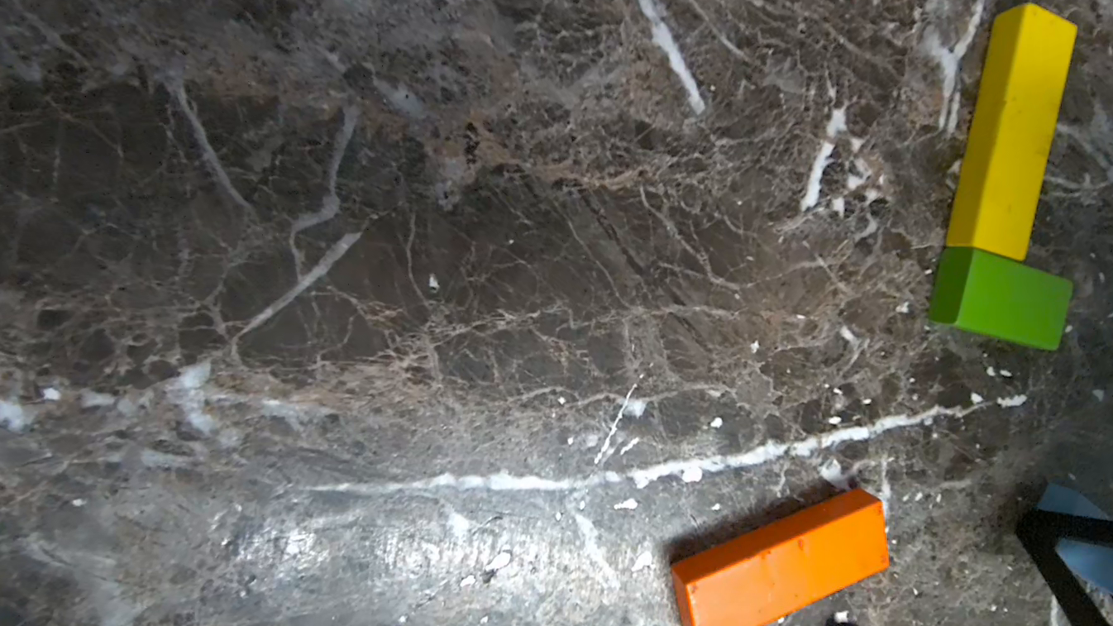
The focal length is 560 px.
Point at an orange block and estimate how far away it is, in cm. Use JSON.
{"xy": [814, 552], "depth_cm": 21.7}
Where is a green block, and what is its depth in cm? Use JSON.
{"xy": [995, 298], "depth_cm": 22.7}
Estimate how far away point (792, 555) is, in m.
0.214
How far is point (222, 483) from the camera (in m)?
0.166
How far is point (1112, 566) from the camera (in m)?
0.264
